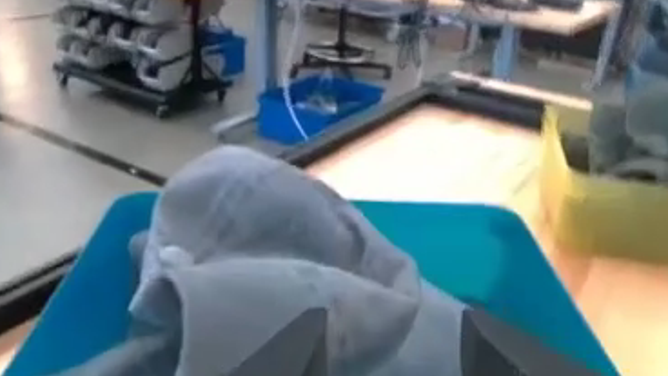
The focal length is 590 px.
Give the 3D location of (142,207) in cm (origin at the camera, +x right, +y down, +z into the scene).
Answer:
(-11.9, 1.3, 36.8)

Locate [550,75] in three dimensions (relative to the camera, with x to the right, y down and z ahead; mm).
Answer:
(1578, -811, 4314)

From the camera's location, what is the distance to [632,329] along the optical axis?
38.1cm

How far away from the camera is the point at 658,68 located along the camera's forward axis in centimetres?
48.8

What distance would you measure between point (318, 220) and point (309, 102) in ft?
10.153

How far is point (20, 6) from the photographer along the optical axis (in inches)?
205.21

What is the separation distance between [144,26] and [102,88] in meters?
0.734

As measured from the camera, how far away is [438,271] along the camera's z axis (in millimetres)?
400

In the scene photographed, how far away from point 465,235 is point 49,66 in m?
4.424

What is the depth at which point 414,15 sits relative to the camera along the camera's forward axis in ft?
7.655

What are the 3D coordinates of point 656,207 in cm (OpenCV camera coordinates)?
(22.6, 1.4, 40.5)

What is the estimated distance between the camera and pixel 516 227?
0.373 metres

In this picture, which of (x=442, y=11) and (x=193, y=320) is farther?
(x=442, y=11)

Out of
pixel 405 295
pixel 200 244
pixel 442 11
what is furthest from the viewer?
pixel 442 11

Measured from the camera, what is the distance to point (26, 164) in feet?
9.133

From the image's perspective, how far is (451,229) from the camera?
390 millimetres

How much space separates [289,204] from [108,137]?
3.083m

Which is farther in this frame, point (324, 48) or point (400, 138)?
point (324, 48)

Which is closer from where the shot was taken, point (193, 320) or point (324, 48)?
point (193, 320)

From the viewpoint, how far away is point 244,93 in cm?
388.6

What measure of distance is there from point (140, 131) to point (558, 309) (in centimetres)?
319.8

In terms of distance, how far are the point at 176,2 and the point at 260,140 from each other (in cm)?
84.1

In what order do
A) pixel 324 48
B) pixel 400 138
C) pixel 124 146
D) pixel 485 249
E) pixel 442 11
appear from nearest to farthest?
pixel 485 249
pixel 400 138
pixel 442 11
pixel 124 146
pixel 324 48
